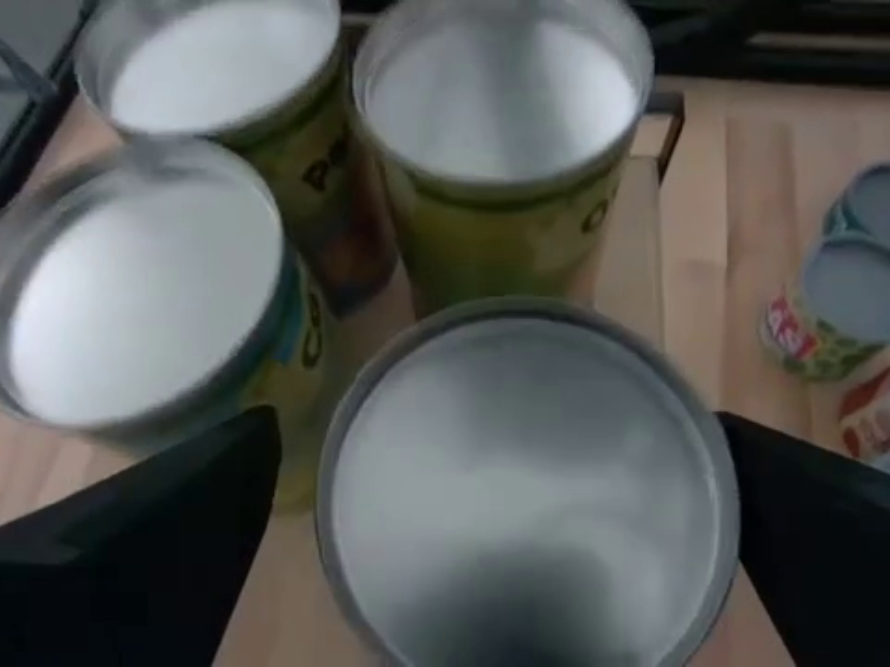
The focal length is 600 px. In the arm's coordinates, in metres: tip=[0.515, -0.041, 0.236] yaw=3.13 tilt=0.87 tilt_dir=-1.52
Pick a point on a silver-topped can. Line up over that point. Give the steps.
Silver-topped can: pixel (523, 486)
Going straight down, the gripper lands at: (504, 443)
Error right in the picture ≈ 0.002 m
Error up in the picture ≈ -0.011 m
Picture right, in the arm's axes = (cos(yaw), sin(yaw)) = (cos(3.13), sin(3.13)) = (-1.000, 0.012)
Picture up, in the arm's axes = (-sin(yaw), cos(yaw)) = (-0.012, -1.000)
Move = error right × picture right + error up × picture up = 0.002 × (-1.000, 0.012) + (-0.011) × (-0.012, -1.000) = (-0.002, 0.011) m
Target = tip + move = (0.515, -0.041) + (-0.002, 0.011) = (0.513, -0.030) m
Length of the move = √((-0.002)² + 0.011²) = 0.011 m
Lined up before moving (within 0.02 m)? 0.011 < 0.02, so yes
